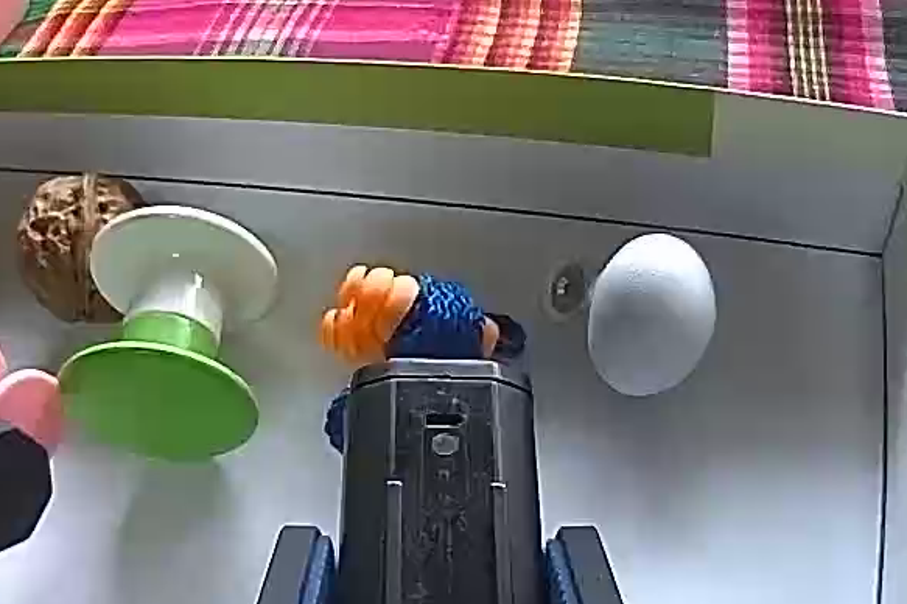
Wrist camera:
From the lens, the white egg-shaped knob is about 14.3 centimetres away.
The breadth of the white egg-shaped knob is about 2.0 centimetres.
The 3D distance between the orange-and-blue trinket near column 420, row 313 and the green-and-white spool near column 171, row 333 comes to 3.9 centimetres.
